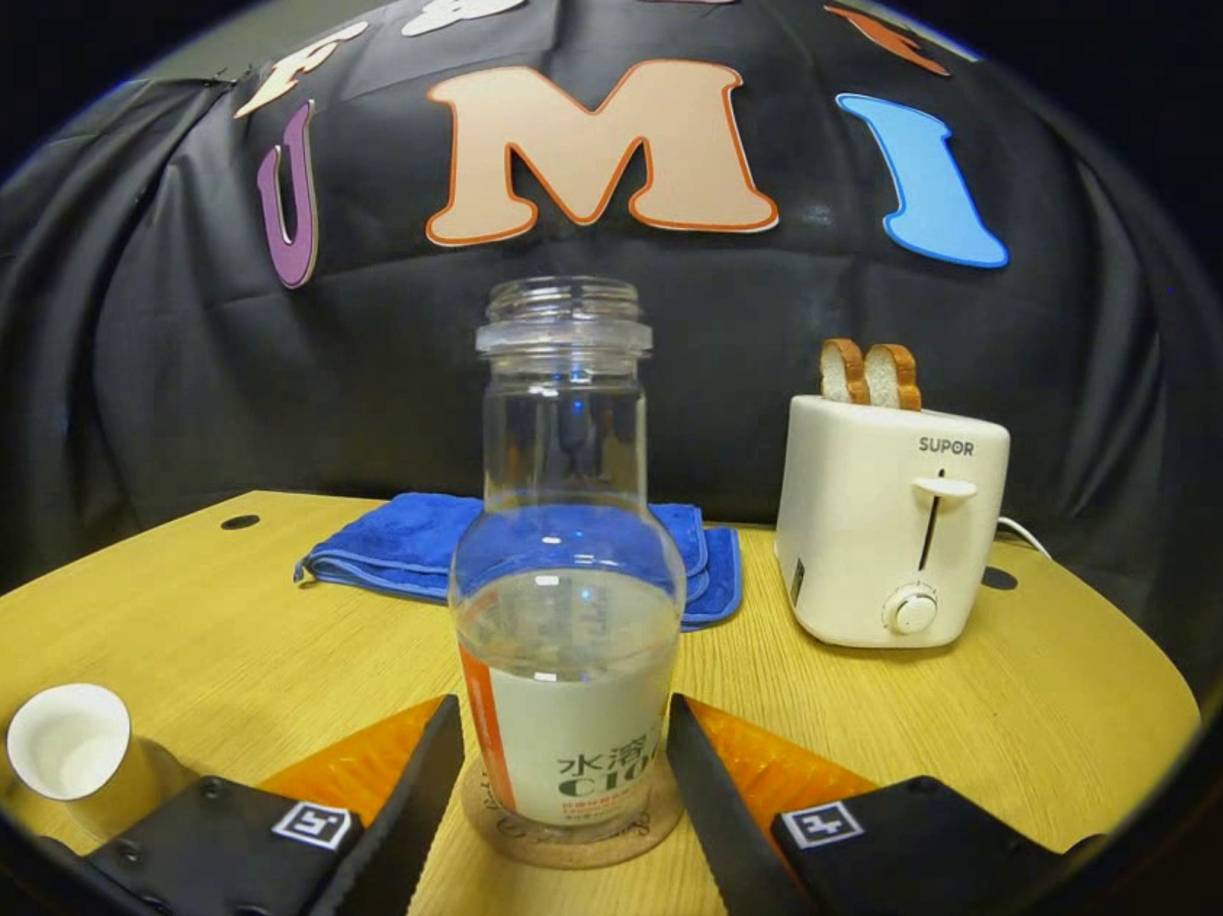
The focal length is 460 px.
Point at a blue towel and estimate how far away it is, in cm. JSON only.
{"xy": [388, 550], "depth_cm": 37.9}
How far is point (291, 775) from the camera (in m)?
0.079
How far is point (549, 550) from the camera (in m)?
0.095
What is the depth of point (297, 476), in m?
0.606
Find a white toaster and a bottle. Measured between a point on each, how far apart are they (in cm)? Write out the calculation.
White toaster: pixel (892, 492), depth: about 20.6 cm
Bottle: pixel (568, 579), depth: about 9.4 cm
Gap in the image plane: about 17.3 cm
Depth gap = 20.6 - 9.4 = 11.2 cm
Straight-line distance = sqrt(gap in the image plane^2 + depth gap^2) = sqrt(17.3^2 + 11.2^2) = 20.6 cm
